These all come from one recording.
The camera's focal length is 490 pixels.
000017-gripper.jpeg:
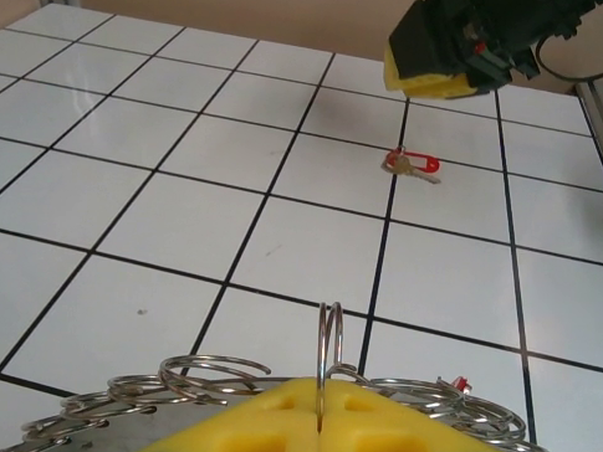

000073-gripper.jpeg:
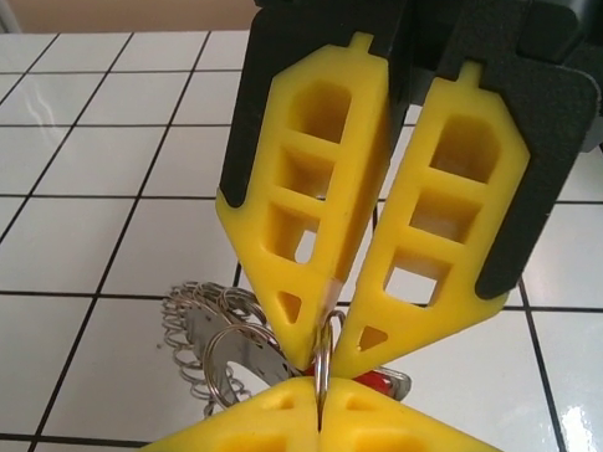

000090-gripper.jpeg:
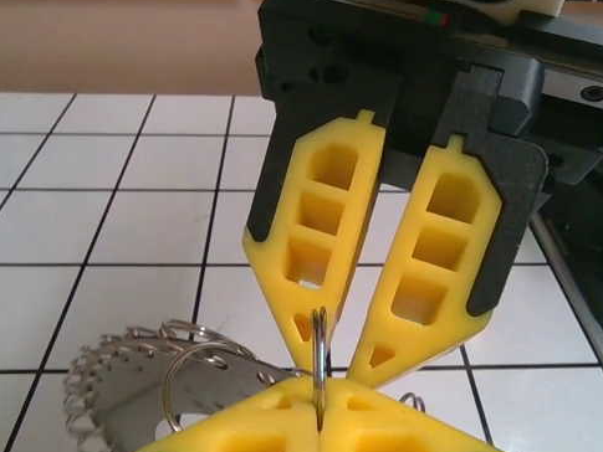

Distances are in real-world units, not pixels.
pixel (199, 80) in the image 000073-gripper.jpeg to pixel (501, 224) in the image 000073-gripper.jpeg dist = 50.3 centimetres
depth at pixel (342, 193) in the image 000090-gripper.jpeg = 11.5 centimetres
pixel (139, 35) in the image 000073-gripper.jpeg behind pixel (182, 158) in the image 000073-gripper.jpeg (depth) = 16.6 centimetres
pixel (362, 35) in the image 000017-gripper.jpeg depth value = 64.7 centimetres
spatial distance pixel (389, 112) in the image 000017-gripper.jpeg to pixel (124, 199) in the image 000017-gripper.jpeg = 28.3 centimetres
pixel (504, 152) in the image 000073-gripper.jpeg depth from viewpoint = 8.2 centimetres
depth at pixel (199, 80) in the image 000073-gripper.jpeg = 53.8 centimetres
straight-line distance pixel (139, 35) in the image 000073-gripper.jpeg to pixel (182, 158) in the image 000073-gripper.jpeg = 26.1 centimetres
